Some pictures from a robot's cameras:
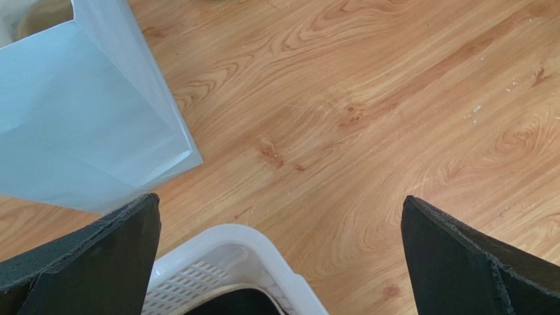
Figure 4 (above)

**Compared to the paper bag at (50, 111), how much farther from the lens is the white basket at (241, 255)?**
approx. 11.7 cm

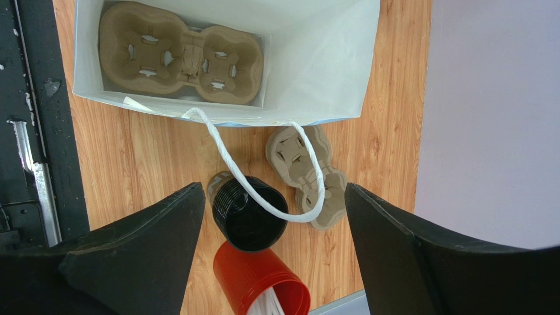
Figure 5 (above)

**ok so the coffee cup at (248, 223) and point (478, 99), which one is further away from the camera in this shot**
point (478, 99)

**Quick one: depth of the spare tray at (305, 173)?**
approx. 48.6 cm

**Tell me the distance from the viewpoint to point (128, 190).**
approx. 41.8 cm

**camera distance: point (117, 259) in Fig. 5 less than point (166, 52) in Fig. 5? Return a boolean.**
true

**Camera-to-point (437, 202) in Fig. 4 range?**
approx. 41.0 cm

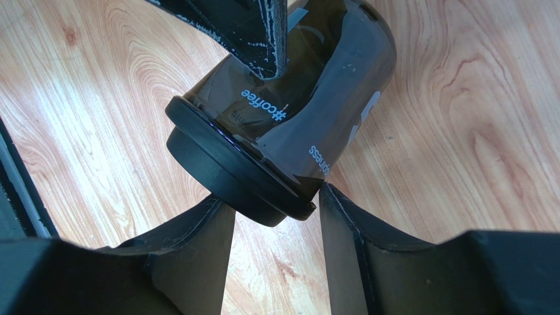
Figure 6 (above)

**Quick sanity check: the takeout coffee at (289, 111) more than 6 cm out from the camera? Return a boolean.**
true

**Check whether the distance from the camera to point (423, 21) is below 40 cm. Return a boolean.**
true

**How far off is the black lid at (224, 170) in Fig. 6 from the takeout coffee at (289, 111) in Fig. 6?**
approx. 3.5 cm

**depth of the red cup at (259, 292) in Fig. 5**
approx. 37.5 cm

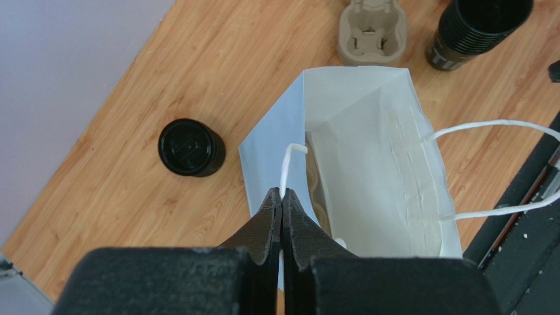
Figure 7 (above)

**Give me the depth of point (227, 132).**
approx. 53.2 cm

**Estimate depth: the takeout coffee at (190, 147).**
approx. 45.6 cm

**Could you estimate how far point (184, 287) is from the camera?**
approx. 3.0 cm

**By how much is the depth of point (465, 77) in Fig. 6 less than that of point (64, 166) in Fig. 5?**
21.3 cm

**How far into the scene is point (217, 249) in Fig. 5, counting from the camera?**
approx. 50.2 cm

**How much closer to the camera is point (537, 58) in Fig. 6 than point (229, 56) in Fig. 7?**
38.9 cm

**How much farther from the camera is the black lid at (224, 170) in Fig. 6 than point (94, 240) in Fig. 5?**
3.2 cm

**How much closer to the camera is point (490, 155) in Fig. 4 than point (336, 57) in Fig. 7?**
10.3 cm

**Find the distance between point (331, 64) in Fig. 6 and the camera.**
approx. 12.1 cm

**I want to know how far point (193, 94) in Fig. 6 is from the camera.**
approx. 11.5 cm

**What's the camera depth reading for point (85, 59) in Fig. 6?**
approx. 23.8 cm

